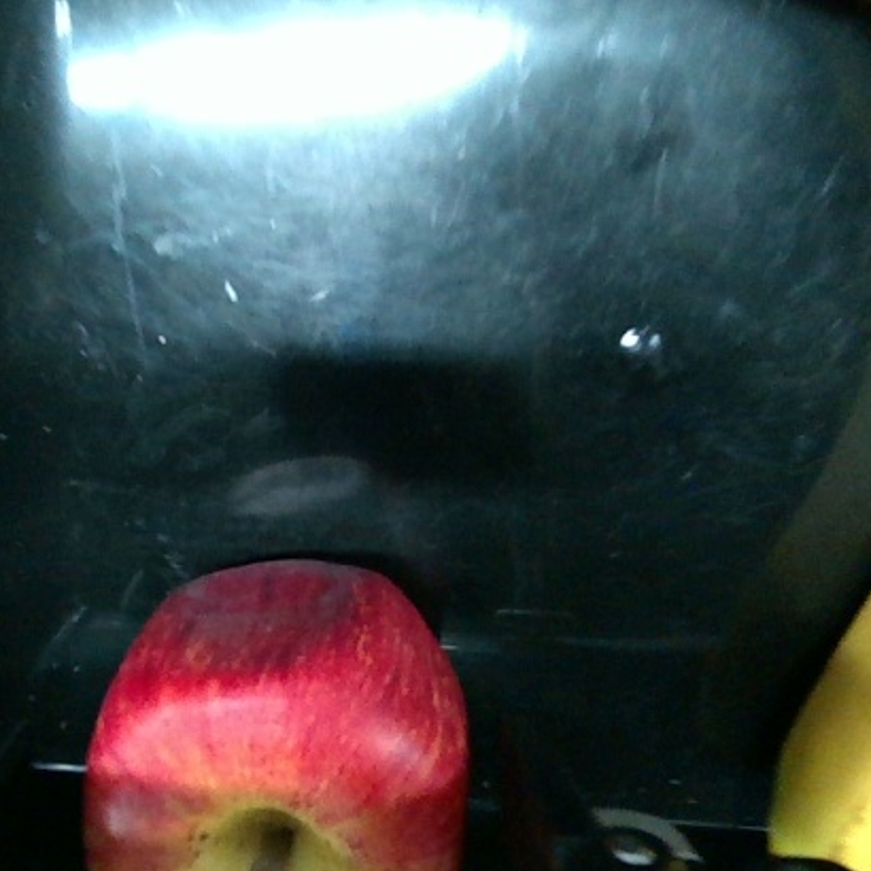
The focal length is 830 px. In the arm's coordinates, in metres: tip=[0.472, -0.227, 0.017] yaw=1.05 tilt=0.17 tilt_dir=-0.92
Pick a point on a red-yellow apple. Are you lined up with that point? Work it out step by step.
Red-yellow apple: pixel (275, 787)
Where the gripper would land: (269, 741)
Offset right in the picture ≈ 0.006 m
Offset up in the picture ≈ 0.020 m, ignoring height (the point only appears below the landing spot because of the viewpoint)
Picture right, in the arm's axes = (cos(yaw), sin(yaw)) = (cos(1.05), sin(1.05)) = (0.498, 0.867)
Picture up, in the arm's axes = (-sin(yaw), cos(yaw)) = (-0.867, 0.498)
Move = offset right × picture right + offset up × picture up = 0.006 × (0.498, 0.867) + 0.020 × (-0.867, 0.498) = (-0.014, 0.015) m
Target = tip + move = (0.472, -0.227) + (-0.014, 0.015) = (0.458, -0.212) m
Length of the move = √((-0.014)² + 0.015²) = 0.021 m
Lined up (within 0.02 m)? 0.021 ≥ 0.02, so no
